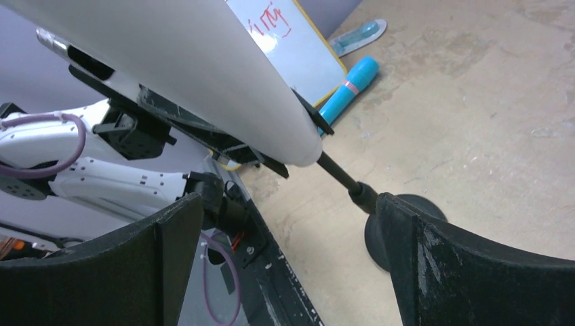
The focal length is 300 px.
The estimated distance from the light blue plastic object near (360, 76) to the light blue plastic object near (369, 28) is 17 cm.
